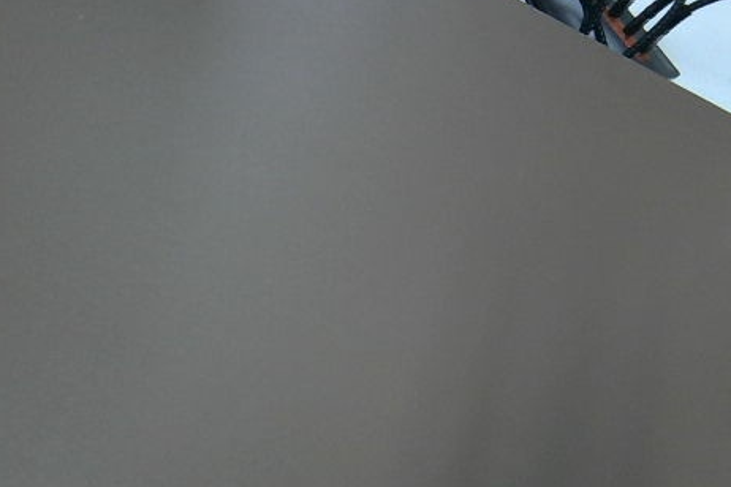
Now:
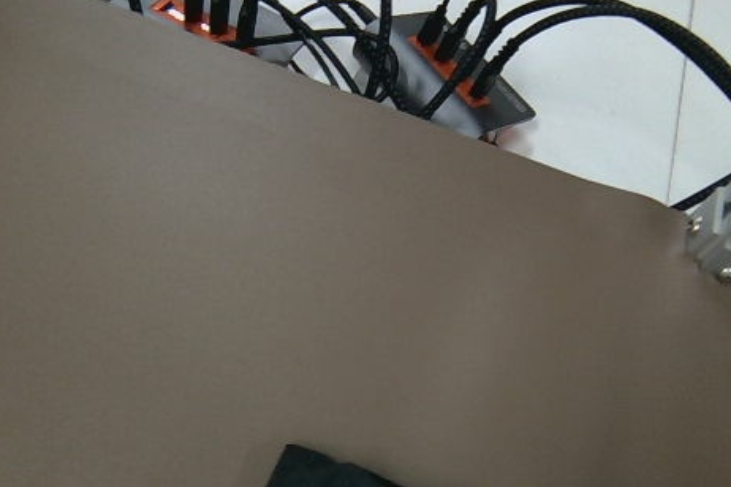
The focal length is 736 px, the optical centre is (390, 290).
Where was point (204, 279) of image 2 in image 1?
[488, 175]
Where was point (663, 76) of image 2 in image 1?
out of view
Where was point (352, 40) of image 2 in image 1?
out of view
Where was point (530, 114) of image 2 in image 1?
[676, 74]
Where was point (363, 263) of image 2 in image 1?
[601, 176]
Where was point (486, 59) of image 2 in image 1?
[645, 21]
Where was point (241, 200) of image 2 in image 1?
[507, 114]
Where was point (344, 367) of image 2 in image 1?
[595, 256]
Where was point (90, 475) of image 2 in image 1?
[424, 318]
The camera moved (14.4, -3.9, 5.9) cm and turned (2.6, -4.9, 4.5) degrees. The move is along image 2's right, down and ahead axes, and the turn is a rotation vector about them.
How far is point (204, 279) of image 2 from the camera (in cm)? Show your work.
Match in image 1: (488, 175)
Lens distortion: small
With the camera's turn undone = (488, 175) rotated by (-2.6, 4.9, -4.5) degrees = (544, 198)
Shift in x = 544 - 204 = 340 px
Pixels from centre = 544 - 390 = 154 px
Depth = (focal length * move right - pixels from centre * move ahead) / shift = (736 * 14.4 - 154 * 5.9) / 340 = (10598.4 - 908.6) / 340 = 9689.8 / 340 = 28.5 cm
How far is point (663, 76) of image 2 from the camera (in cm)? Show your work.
Match in image 1: out of view, so can't triangulate
Depth by eye ~ 49.6 cm
